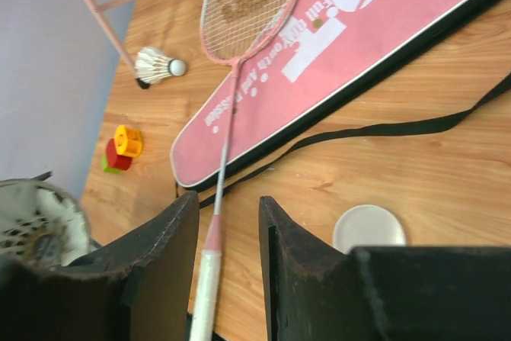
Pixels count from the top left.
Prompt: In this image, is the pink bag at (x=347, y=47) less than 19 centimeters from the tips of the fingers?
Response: nope

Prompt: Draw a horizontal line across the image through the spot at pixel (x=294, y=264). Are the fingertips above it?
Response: yep

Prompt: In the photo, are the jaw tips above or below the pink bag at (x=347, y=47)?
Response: below

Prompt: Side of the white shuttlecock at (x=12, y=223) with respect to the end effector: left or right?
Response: left

